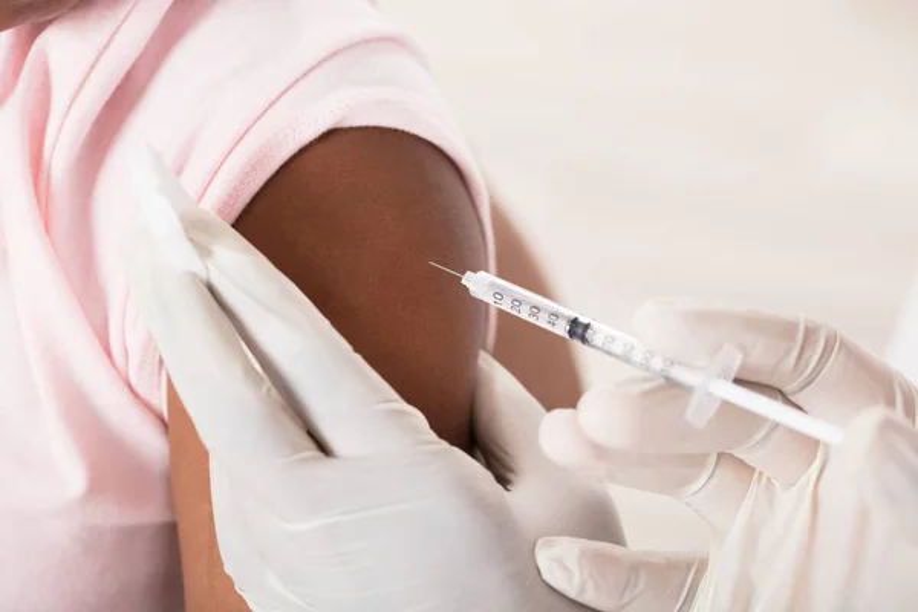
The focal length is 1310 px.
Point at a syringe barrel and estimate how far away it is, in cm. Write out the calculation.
Position in the image: (569, 325)
Opposite edges: (462, 279), (692, 377)
Size in the image = sqrt((692 - 462)^2 + (377 - 279)^2) = 250 px
Real size: about 7.1 cm
Depth = focal length * real size / size in the image = 1310 * 7.1 / 250 = 37.2 cm
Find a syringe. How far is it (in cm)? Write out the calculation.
Position in the image: (647, 360)
Opposite edges: (430, 262), (840, 439)
Size in the image = sqrt((840 - 430)^2 + (439 - 262)^2) = 447 px
Real size: about 12.3 cm
Depth = focal length * real size / size in the image = 1310 * 12.3 / 447 = 36.0 cm
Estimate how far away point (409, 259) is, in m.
0.399
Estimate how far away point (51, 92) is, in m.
0.432
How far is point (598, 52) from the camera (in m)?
0.475
